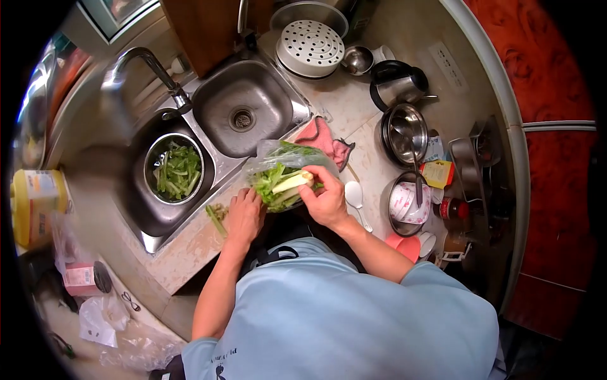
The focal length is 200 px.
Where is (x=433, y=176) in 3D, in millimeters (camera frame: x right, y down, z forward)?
(485, -53, 633)

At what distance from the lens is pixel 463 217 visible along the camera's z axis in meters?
0.619

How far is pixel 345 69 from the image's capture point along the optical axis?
0.618m

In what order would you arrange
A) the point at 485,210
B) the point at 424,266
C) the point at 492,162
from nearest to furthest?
1. the point at 424,266
2. the point at 492,162
3. the point at 485,210

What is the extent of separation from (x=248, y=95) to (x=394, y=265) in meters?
0.738

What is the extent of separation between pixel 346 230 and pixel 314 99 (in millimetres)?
454

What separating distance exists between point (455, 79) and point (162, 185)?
3.652ft

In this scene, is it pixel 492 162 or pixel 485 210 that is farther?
pixel 485 210

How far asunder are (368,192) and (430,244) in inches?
14.21

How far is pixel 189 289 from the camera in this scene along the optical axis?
543 millimetres

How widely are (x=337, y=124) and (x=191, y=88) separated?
20.43 inches

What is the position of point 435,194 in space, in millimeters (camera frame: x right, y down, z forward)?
(534, 20, 685)

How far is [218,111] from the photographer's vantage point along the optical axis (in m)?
0.664

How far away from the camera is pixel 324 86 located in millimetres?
622

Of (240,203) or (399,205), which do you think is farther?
(399,205)

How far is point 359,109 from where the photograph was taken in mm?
632

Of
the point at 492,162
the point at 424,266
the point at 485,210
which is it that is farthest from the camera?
the point at 485,210

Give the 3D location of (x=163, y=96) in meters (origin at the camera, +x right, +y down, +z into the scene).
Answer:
(-0.488, -0.315, 0.465)

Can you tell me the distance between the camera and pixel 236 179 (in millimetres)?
532

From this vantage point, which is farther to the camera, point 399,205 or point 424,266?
point 399,205

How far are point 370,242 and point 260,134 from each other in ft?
1.867

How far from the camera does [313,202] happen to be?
1.116ft

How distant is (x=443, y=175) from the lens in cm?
59.7
